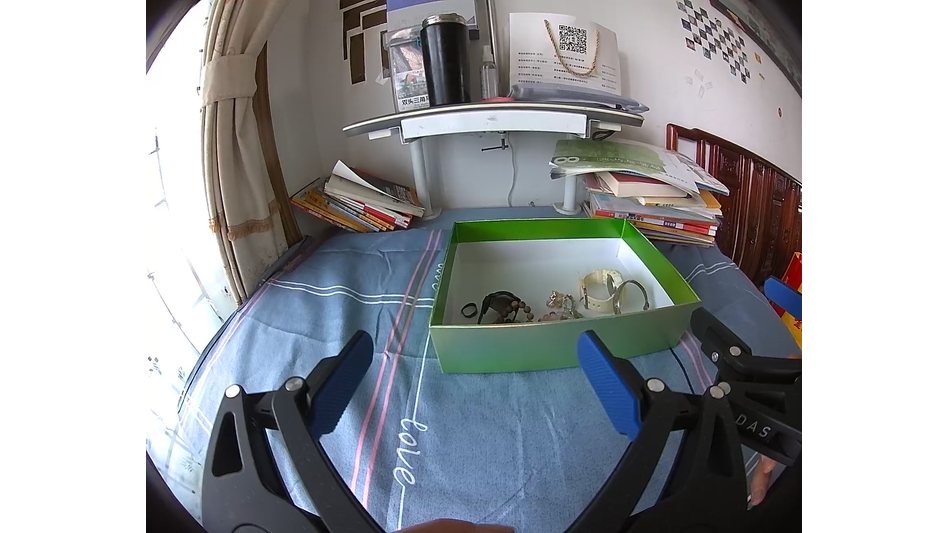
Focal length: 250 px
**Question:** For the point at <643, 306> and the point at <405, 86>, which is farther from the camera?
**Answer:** The point at <405, 86>.

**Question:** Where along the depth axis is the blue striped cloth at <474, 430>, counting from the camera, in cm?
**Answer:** 18.5 centimetres.

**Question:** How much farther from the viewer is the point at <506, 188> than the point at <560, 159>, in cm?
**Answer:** 24.5 centimetres.

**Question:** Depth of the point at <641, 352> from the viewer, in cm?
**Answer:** 21.8 centimetres.

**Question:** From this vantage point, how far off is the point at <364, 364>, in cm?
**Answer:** 9.0 centimetres.

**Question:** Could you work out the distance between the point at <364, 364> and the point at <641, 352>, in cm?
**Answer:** 26.7 centimetres.

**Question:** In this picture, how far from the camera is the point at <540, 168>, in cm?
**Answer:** 58.9 centimetres.

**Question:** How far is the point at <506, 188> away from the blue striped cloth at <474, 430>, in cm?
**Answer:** 55.7 centimetres.

